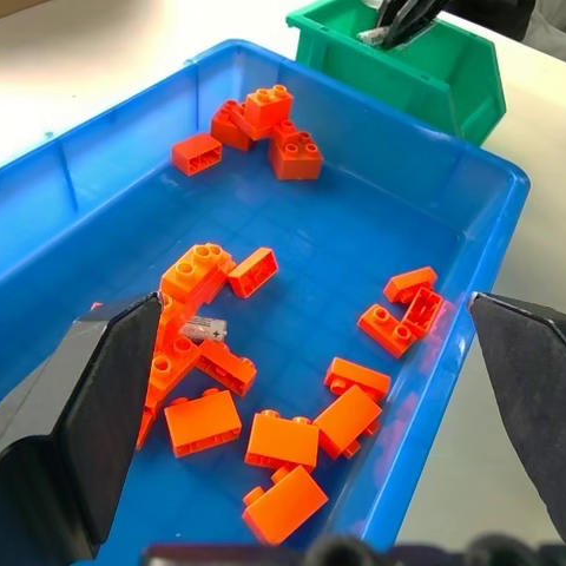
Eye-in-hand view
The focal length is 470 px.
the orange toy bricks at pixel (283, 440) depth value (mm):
193
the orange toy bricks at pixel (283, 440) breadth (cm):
2
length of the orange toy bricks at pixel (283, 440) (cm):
3
